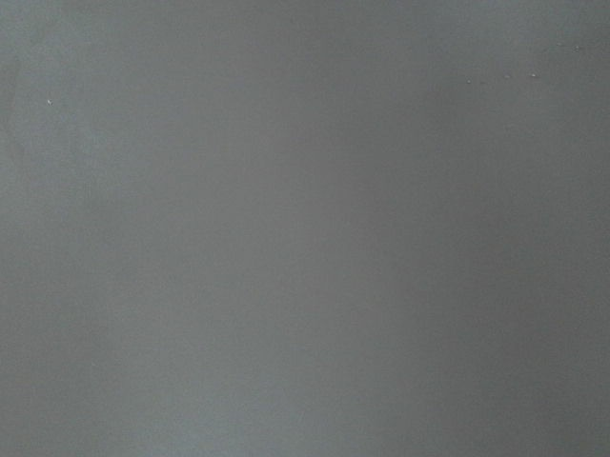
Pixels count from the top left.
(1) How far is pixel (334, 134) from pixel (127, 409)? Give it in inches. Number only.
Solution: 11.8
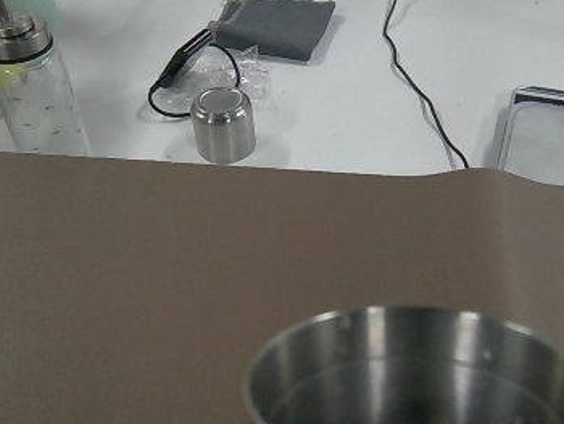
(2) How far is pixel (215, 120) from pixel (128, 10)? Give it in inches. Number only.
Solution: 12.8
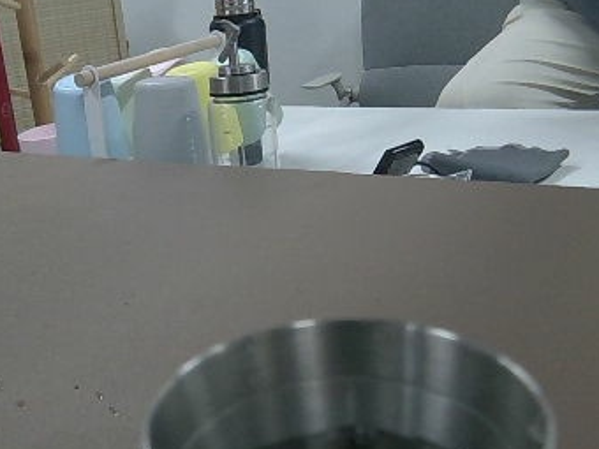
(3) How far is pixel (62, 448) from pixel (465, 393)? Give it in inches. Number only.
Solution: 8.8
